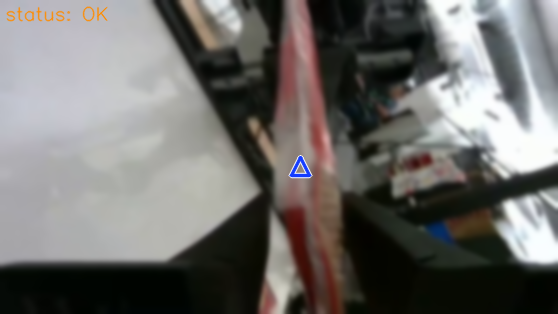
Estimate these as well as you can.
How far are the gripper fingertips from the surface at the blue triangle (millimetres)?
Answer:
23 millimeters
